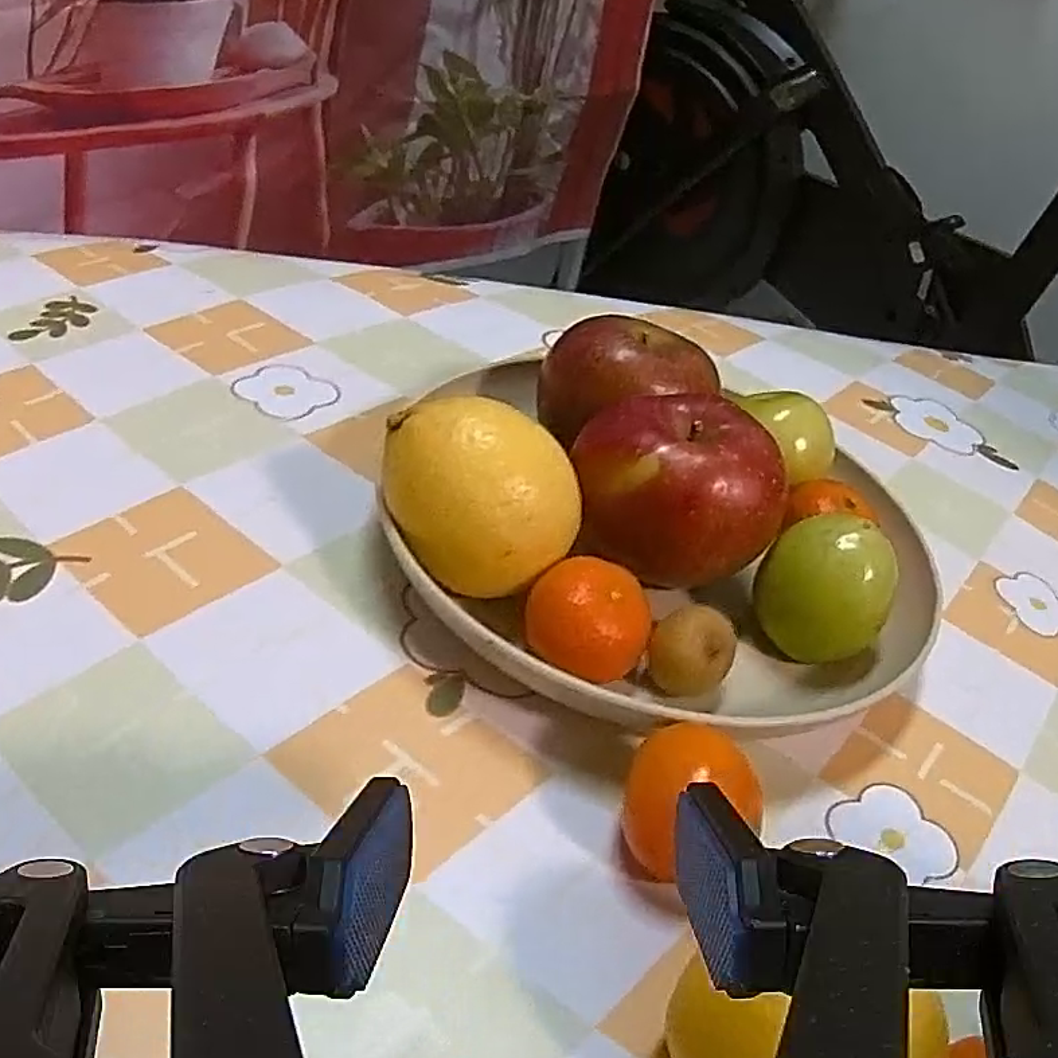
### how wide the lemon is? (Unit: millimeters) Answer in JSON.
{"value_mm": 52}

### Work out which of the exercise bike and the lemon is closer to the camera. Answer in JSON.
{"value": "lemon"}

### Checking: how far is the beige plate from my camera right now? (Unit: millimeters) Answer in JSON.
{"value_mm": 305}

